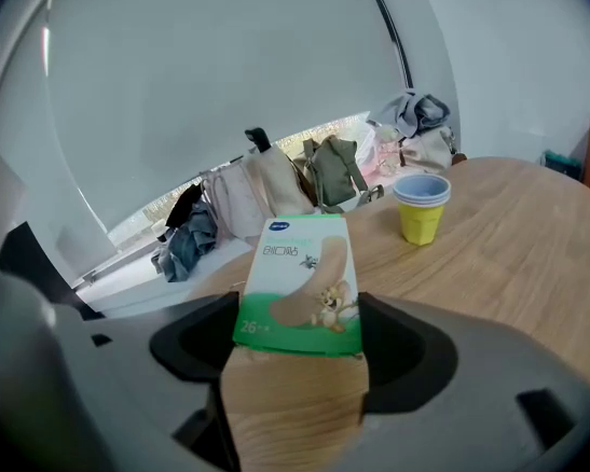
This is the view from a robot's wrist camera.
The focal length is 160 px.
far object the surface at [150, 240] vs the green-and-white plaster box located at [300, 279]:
surface at [150, 240]
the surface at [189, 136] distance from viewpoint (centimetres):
49.0
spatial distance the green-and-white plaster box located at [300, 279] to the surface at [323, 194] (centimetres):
43.4
